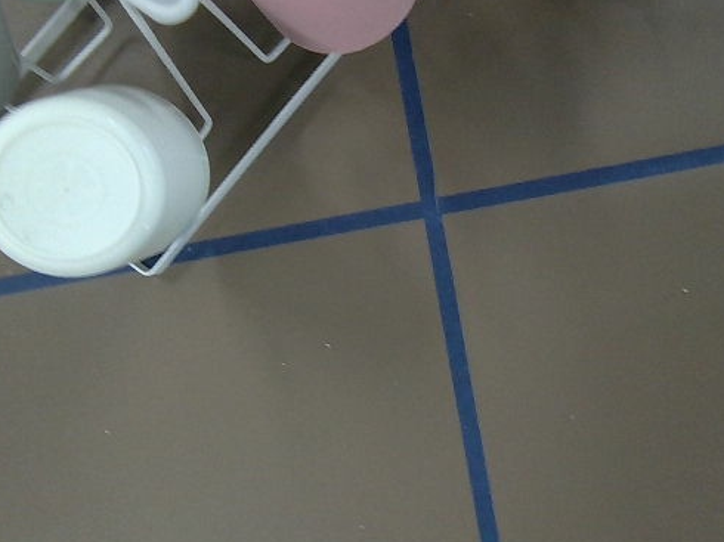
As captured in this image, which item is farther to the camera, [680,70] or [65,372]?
[65,372]

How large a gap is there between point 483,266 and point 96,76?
244mm

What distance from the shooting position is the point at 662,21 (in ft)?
1.19

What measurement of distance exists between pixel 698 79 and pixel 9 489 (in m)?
0.44

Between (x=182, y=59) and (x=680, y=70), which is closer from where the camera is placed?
(x=680, y=70)

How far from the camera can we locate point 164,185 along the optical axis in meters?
0.25

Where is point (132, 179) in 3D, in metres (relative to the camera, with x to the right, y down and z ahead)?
(-0.081, -0.032, 0.242)

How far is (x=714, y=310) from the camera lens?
1.183 ft

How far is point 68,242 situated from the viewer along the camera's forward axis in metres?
0.24

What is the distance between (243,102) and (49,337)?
0.17 m

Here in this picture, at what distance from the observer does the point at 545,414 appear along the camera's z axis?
1.208ft

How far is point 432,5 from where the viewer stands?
0.38m

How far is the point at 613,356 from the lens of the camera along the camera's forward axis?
0.36 meters

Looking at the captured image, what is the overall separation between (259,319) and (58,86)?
18.0 cm

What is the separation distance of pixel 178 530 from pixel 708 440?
28.9 cm

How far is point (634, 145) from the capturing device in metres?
0.36

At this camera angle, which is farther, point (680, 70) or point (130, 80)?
point (130, 80)

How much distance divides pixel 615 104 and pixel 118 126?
0.26m

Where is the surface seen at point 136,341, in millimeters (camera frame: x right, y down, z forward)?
(-127, 40, 389)

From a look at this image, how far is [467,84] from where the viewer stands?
1.224 feet

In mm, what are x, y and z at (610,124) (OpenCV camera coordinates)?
(134, -79, 366)
